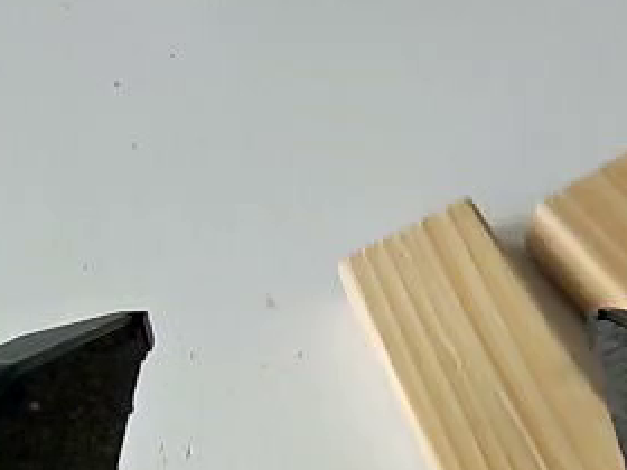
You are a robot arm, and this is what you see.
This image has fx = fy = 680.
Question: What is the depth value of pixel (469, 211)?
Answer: 0.167 metres

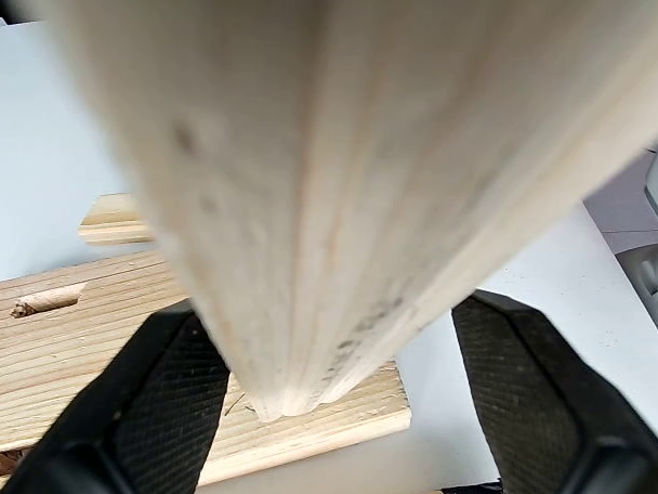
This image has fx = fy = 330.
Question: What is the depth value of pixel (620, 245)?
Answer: 0.234 metres

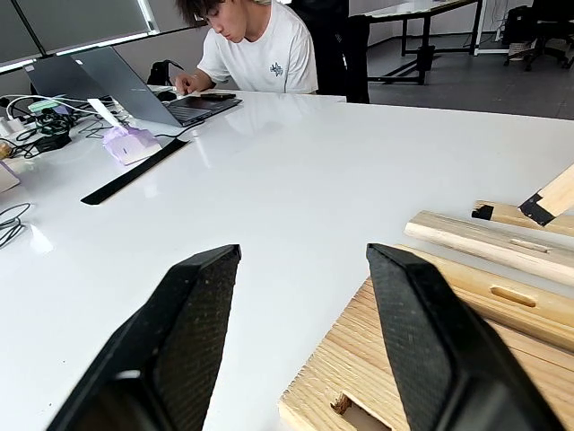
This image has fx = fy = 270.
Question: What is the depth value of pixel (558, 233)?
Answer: 0.281 metres

